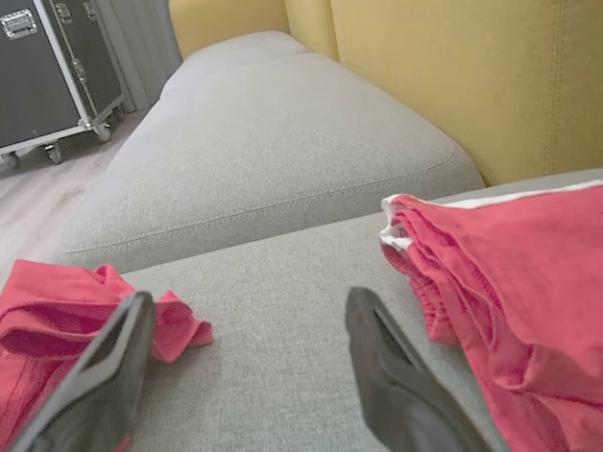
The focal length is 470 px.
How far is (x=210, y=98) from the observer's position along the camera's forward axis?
107.4 centimetres

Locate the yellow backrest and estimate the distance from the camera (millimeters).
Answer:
(589,10), 473 millimeters

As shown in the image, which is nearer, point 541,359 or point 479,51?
point 541,359

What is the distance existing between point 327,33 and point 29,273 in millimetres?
1480

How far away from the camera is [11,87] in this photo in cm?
227.9

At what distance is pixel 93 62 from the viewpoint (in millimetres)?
2715

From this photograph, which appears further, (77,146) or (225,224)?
(77,146)

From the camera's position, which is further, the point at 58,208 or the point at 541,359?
the point at 58,208

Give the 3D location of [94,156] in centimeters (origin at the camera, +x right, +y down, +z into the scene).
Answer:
(-109.0, -36.7, 243.0)

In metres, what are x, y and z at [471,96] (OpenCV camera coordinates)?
(0.210, -0.160, 0.635)

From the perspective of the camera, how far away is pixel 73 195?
1.924m

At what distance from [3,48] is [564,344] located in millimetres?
2702

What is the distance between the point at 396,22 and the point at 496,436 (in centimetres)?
83.2

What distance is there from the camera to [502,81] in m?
0.564

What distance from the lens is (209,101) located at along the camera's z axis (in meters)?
1.032

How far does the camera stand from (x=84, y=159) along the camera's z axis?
2.401 m

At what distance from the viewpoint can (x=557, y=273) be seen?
0.675ft

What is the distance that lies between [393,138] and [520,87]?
0.500ft
